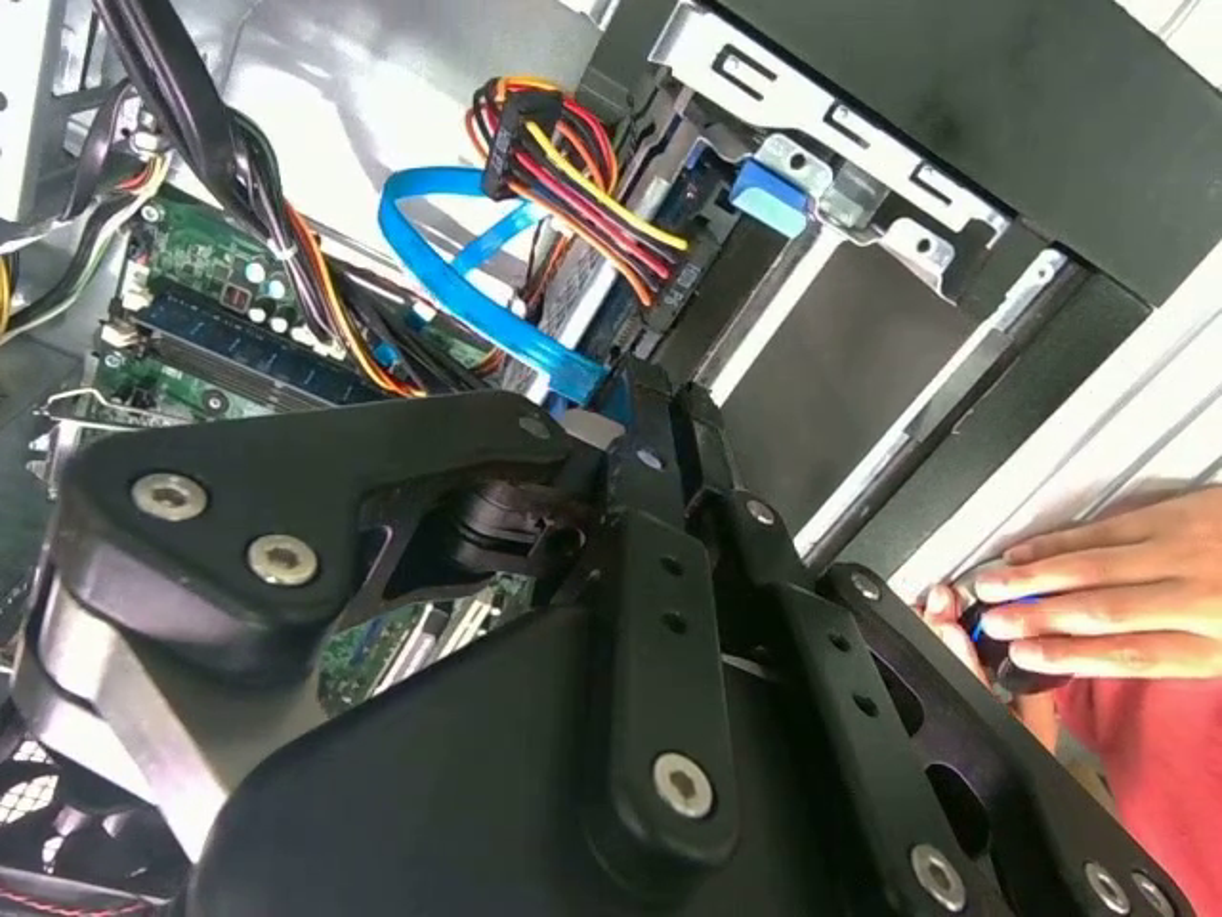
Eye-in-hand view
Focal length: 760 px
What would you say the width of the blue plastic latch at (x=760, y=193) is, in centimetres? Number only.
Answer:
1.0
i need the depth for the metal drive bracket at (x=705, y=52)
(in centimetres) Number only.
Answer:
13.8
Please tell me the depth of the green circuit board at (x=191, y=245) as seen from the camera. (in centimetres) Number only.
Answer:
30.5
